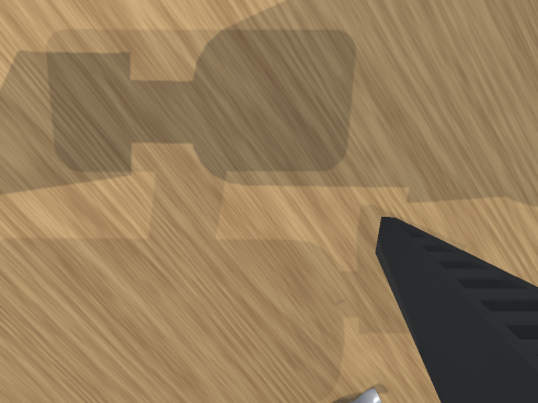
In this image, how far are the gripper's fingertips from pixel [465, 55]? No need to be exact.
8 centimeters

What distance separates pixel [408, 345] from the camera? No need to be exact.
15 centimeters

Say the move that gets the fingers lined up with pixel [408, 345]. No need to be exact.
right by 7 centimeters; down by 5 centimeters

